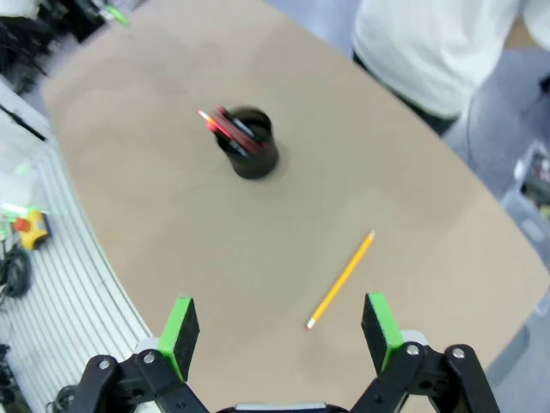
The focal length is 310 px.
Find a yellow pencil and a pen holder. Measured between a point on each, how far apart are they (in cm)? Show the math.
Yellow pencil: at (352, 264), depth ≈ 45.8 cm
Pen holder: at (260, 163), depth ≈ 46.8 cm
Offset in the image plane ≈ 20.7 cm
Depth offset = 46.8 − 45.8 = 1.0 cm
Distance = √(offset in the image plane² + depth offset²) = √(20.7² + 1.0²) = 20.7 cm
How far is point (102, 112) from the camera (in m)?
0.603
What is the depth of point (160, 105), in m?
0.585
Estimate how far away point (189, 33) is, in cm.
63.7
